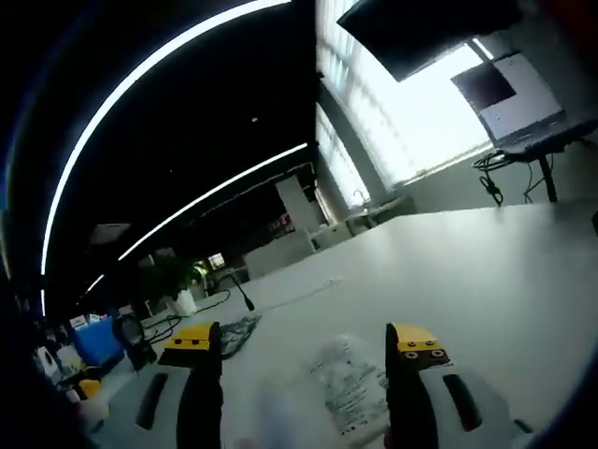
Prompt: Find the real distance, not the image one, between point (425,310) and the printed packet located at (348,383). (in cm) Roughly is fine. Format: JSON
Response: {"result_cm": 13}

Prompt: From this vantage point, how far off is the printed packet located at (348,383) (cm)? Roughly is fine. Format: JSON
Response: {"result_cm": 14}

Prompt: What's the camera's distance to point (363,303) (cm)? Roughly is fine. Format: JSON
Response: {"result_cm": 29}

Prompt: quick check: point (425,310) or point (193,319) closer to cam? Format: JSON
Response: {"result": "point (425,310)"}

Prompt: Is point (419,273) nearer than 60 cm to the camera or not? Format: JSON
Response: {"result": true}

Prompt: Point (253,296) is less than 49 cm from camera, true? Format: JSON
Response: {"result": false}

